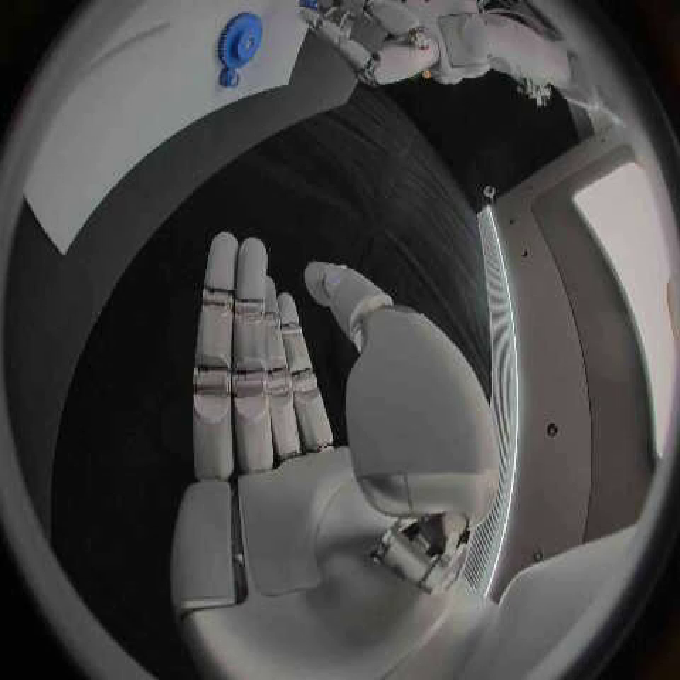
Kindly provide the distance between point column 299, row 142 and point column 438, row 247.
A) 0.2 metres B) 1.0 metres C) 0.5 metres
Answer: B
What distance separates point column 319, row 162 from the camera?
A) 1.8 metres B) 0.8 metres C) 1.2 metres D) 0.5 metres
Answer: B
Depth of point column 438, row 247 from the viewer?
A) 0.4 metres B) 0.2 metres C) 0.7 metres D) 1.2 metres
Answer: D
